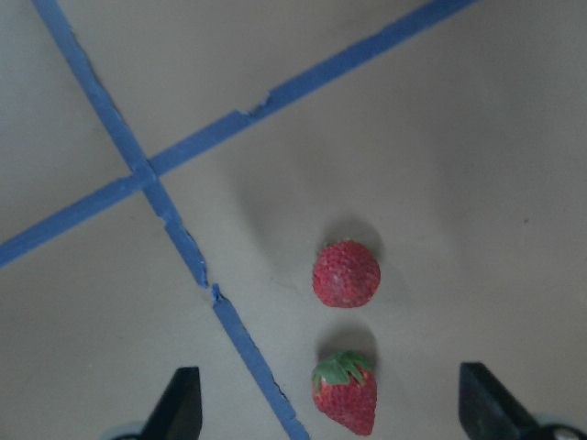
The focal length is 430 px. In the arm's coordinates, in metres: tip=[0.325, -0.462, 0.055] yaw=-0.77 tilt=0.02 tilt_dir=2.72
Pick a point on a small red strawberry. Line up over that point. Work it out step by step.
Small red strawberry: pixel (343, 379)
Spot straight below the gripper: (322, 322)
Offset right in the picture ≈ 0.008 m
Offset up in the picture ≈ -0.019 m
Picture right, in the arm's axes = (cos(yaw), sin(yaw)) = (cos(-0.77), sin(-0.77)) = (0.718, -0.696)
Picture up, in the arm's axes = (-sin(yaw), cos(yaw)) = (0.696, 0.718)
Move = offset right · picture right + offset up · picture up = 0.008 · (0.718, -0.696) + (-0.019) · (0.696, 0.718) = (-0.007, -0.019) m
New position = tip + move = (0.325, -0.462) + (-0.007, -0.019) = (0.318, -0.481) m
Length of the move = √((-0.007)² + (-0.019)²) = 0.02025 m
Lined up to begin with (within 0.02 m)? 0.02025 ≥ 0.02, so no
